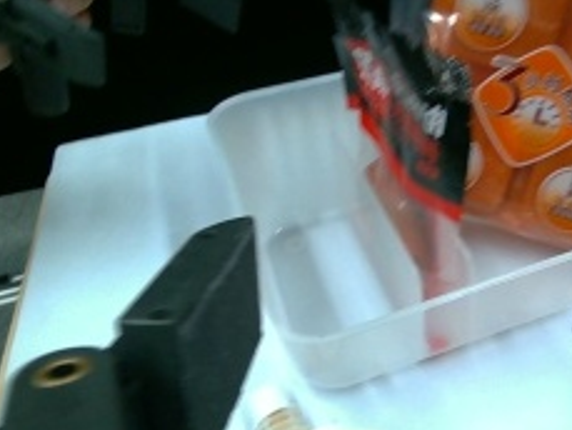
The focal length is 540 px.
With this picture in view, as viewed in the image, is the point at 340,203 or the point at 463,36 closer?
the point at 463,36

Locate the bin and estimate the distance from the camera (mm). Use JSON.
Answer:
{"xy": [348, 253], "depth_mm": 323}

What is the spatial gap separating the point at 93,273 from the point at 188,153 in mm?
128

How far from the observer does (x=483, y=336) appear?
0.253 meters

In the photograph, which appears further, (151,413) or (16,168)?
(16,168)

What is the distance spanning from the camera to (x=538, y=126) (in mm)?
260

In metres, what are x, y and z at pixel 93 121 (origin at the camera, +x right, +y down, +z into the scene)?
(-0.421, -0.210, 1.300)

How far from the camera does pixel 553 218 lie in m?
0.269

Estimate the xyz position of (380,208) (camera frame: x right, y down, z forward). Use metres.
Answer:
(0.045, -0.003, 0.253)

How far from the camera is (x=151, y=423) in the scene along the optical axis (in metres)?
0.071

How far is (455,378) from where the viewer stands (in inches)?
9.71

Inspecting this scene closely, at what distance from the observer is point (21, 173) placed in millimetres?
1461

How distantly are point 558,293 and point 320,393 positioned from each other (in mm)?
123

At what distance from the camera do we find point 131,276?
340 mm

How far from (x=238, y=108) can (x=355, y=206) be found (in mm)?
102

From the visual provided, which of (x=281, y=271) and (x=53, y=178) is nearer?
(x=281, y=271)

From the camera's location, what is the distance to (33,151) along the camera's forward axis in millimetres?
1385

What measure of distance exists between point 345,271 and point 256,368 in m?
0.076
